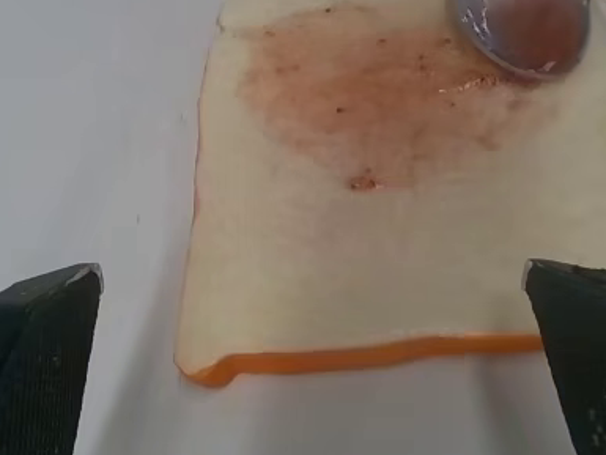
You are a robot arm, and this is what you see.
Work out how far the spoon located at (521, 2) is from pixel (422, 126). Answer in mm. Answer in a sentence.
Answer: It comes to 39 millimeters.
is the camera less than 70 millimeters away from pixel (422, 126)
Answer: Nope.
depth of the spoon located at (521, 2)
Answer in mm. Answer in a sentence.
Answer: I'd estimate 153 millimeters.
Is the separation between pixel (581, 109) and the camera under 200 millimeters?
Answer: Yep.
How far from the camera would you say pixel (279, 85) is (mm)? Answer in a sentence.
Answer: The camera is 166 millimeters from pixel (279, 85).
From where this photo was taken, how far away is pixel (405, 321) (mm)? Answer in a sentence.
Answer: Its depth is about 130 millimeters.
